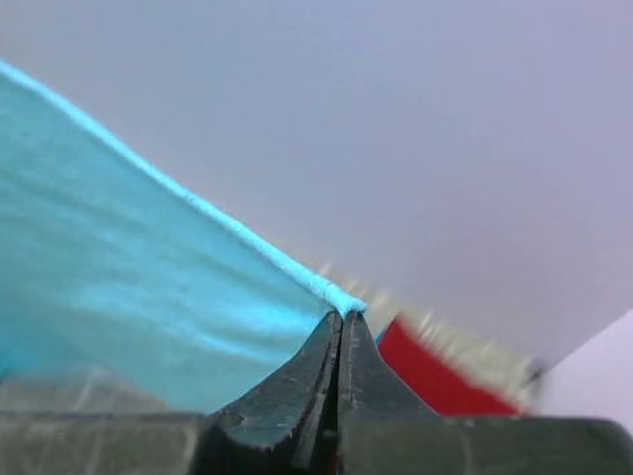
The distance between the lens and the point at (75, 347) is 10 in.
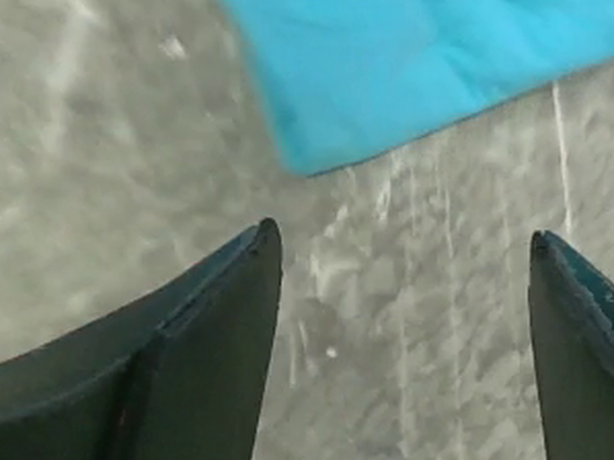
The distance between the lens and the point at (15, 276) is 14 in.
